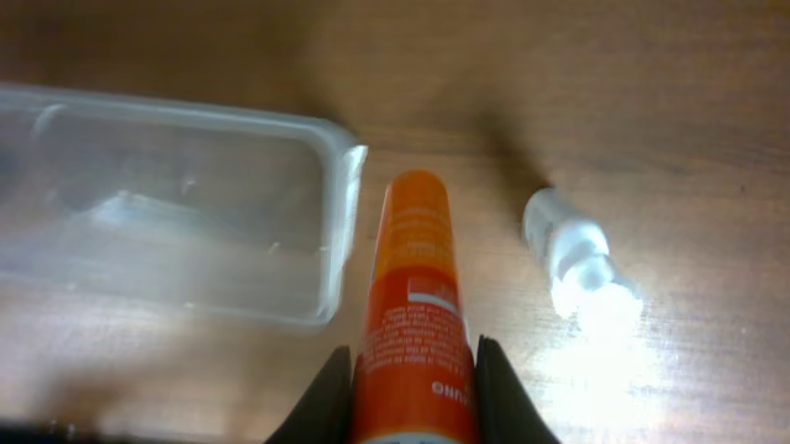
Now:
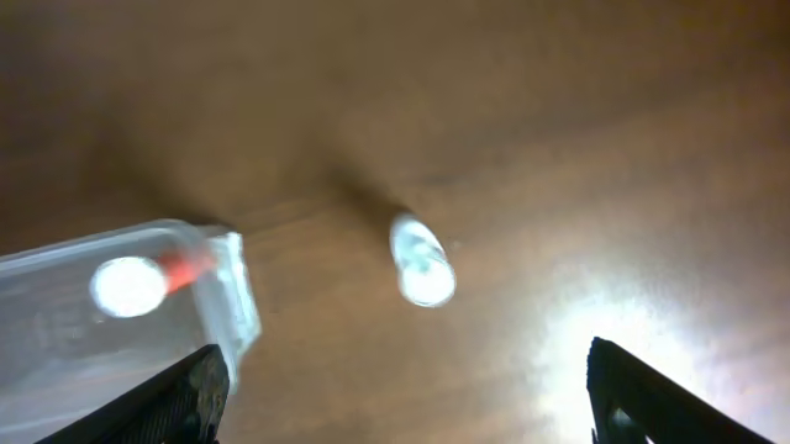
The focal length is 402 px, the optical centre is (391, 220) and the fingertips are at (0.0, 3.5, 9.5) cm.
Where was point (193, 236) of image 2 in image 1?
[339, 142]
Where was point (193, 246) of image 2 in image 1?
[336, 151]
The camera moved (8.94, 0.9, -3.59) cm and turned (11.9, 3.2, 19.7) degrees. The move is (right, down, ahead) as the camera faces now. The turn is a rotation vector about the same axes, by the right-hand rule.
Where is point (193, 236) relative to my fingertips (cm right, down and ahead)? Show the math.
Same point in image 1: (339, 142)
Lens distortion: small
With the camera's turn undone = (339, 142) rotated by (-11.9, -3.2, -19.7) degrees = (308, 250)
Shift in x = 308 − 193 = 115 px
Pixels from centre = 308 − 391 = -83 px
Depth = (focal length × move right − pixels from centre × move ahead) / shift = (402 × 8.94 − (-83) × (-3.59)) / 115 = (3593.88 − 297.97) / 115 = 3295.91 / 115 = 28.7 cm
Right of the camera = (x − centre x) × depth / focal length = (193 − 391) × 28.7 / 402 = -14.1 cm
Down from the camera = (y − centre y) × depth / focal length = (236 − 220) × 28.7 / 402 = 1.1 cm
Offset = (right, down, depth) − fingertips = (-14.1, 1.1, 28.7) − (0.0, 3.5, 9.5) = (-14.1, -2.4, 19.2) cm
Would the fingertips close on that exact spot? no
